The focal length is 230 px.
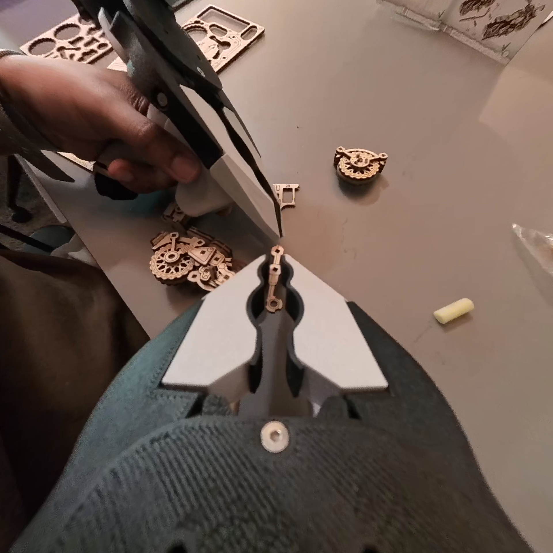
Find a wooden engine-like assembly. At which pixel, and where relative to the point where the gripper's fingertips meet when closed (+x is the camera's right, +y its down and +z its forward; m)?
(191,265), offset (-0.061, 0.006, 0.013)

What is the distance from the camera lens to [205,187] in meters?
0.156

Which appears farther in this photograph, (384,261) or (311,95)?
(311,95)

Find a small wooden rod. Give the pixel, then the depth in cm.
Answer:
[274, 276], 13.5 cm

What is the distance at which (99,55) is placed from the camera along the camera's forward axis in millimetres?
273

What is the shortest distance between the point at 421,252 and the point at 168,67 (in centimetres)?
20.9

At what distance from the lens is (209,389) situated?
0.063 m

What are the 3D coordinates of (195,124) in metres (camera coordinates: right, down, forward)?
(-0.042, -0.080, 0.122)

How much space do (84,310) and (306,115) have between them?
273mm

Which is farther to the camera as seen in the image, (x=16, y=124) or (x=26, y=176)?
(x=26, y=176)

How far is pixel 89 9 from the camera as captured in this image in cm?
13.5

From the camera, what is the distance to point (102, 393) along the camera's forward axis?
15.4cm

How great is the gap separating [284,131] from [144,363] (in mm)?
245

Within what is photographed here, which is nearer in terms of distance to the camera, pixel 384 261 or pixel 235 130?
pixel 235 130

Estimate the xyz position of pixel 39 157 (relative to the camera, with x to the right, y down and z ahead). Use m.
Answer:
(-0.175, -0.088, 0.171)

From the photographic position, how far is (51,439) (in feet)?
0.430

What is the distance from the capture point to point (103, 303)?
189 mm

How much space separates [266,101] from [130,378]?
0.939ft

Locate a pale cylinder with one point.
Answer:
(453, 310)

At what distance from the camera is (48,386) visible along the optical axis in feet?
0.461
